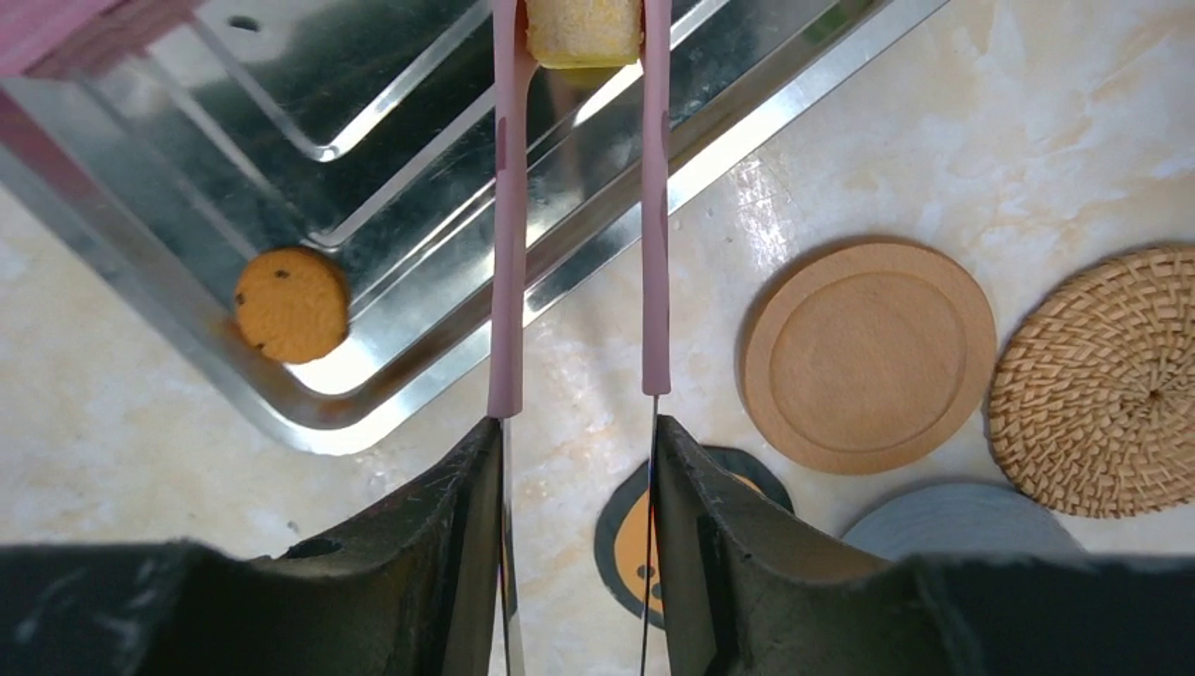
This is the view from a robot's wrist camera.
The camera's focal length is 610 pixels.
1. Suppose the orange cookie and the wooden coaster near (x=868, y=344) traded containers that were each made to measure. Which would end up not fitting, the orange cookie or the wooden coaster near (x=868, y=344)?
The wooden coaster
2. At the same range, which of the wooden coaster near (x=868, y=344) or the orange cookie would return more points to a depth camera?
The wooden coaster
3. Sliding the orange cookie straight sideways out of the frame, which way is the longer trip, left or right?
Right
